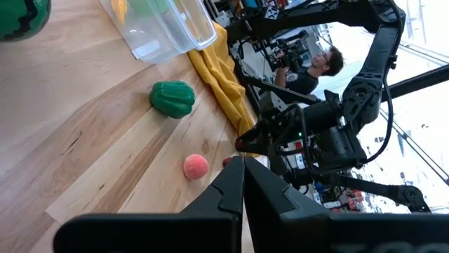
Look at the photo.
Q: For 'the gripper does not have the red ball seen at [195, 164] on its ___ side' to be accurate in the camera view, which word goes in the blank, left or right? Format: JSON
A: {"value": "right"}
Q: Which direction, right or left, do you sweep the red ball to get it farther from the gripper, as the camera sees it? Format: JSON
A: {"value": "left"}
